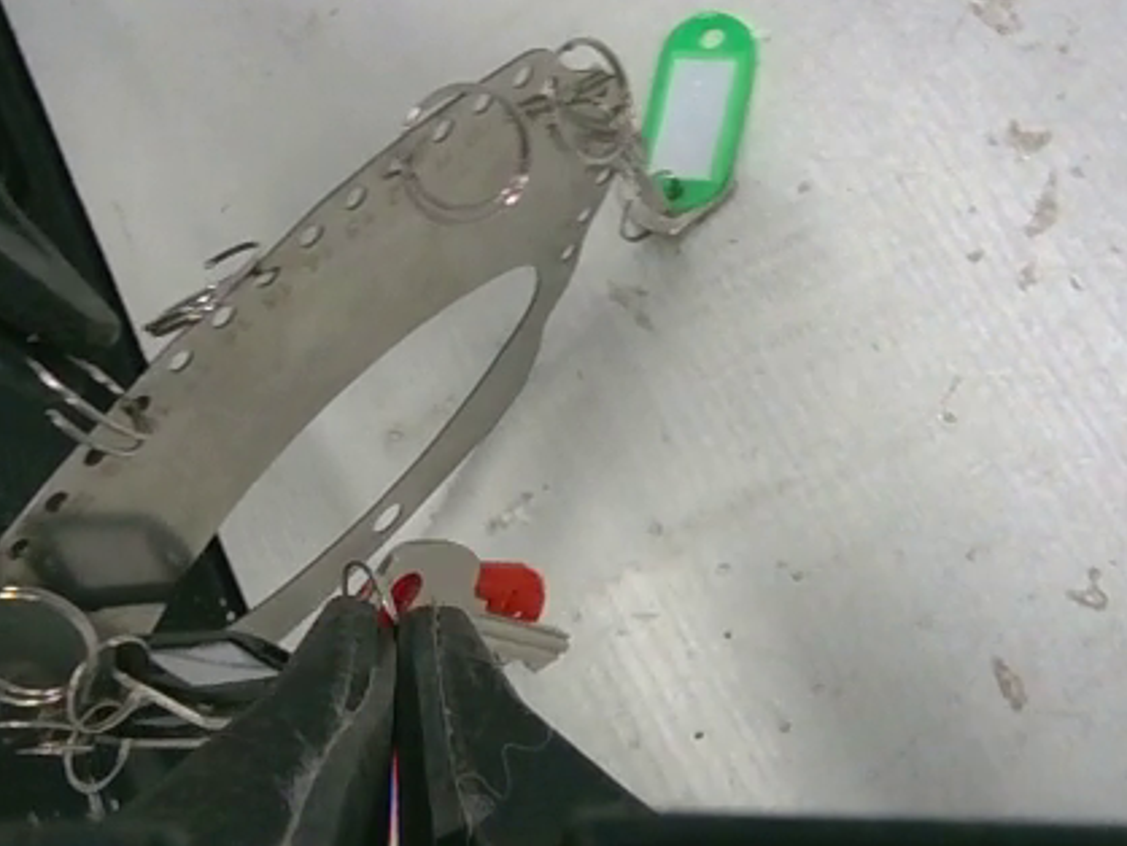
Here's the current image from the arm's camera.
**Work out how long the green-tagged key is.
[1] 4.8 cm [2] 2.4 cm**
1

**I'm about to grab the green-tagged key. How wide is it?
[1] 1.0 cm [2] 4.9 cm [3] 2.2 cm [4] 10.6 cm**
3

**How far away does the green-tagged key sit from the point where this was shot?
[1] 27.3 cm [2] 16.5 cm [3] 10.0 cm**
1

